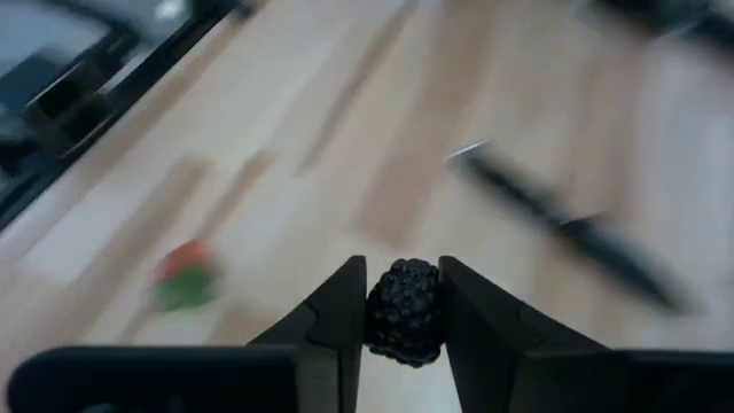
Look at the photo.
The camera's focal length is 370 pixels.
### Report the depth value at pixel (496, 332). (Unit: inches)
2.6 inches from the camera.

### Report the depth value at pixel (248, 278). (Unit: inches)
9.3 inches from the camera.

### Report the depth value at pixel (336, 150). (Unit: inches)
11.3 inches from the camera.

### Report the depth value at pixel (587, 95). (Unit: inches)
14.1 inches from the camera.

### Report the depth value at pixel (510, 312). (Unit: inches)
2.8 inches from the camera.

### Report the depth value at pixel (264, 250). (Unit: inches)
9.7 inches from the camera.

